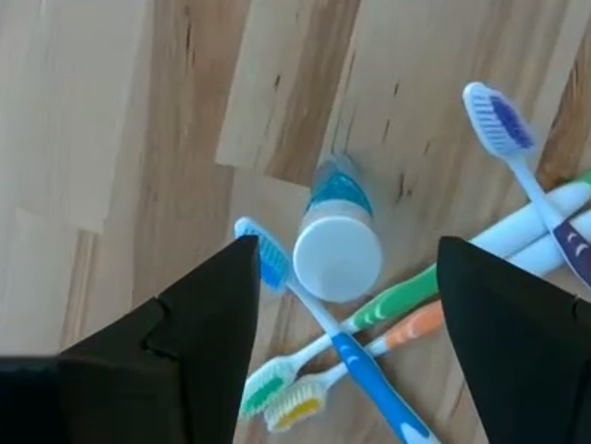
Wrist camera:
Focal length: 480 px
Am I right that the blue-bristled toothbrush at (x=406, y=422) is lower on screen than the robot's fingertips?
Yes.

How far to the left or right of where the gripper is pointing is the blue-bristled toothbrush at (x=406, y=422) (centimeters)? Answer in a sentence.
That's 4.0 cm to the right.

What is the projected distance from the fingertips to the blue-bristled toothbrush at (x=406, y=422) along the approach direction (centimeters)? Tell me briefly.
8.2 cm ahead.

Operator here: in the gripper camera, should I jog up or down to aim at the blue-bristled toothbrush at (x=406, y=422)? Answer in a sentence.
Move the hand down.

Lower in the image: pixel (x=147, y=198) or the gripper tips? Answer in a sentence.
In the image, the gripper tips appear lower than pixel (x=147, y=198).

